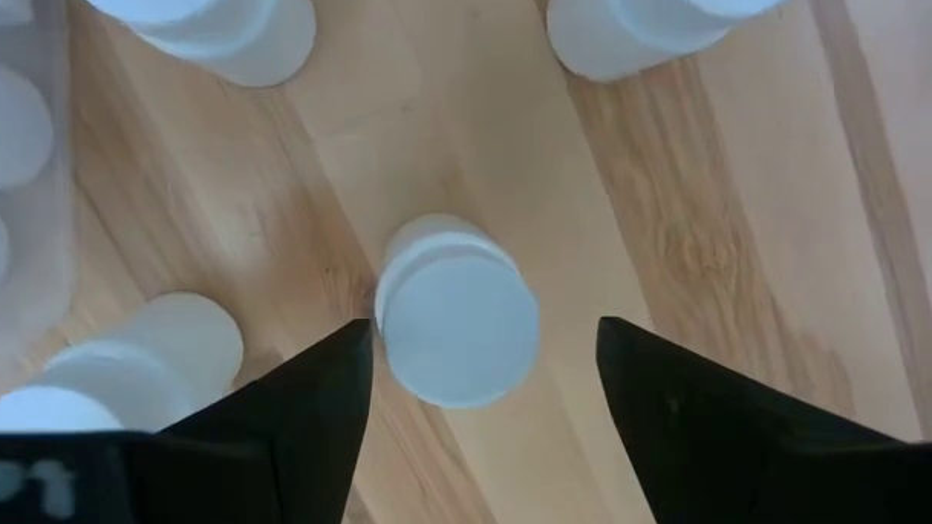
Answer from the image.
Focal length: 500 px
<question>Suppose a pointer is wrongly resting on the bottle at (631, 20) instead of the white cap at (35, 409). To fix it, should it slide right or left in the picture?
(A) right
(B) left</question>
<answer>(B) left</answer>
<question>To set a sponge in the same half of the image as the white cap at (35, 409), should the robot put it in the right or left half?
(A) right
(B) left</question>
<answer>(B) left</answer>
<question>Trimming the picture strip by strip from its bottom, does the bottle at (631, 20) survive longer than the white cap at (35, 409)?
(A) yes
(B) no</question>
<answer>(A) yes</answer>
